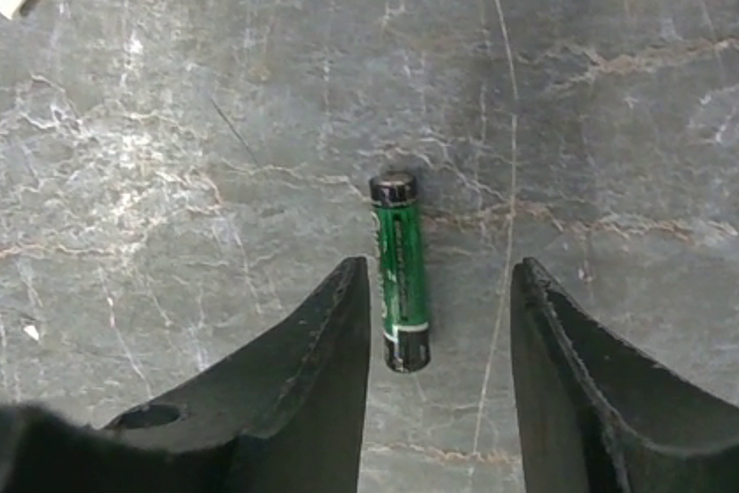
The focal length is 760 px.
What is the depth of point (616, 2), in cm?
14.9
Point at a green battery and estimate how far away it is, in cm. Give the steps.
Position in the image: (398, 270)
Edges: (392, 171), (411, 373)
Size in pixels = √((411 − 392)² + (373 − 171)²) = 203 px
True size ≈ 4.5 cm
Depth = focal length × true size / size in pixels = 760 × 4.5 / 203 = 16.8 cm
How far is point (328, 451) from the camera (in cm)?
9.3
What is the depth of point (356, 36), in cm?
15.1
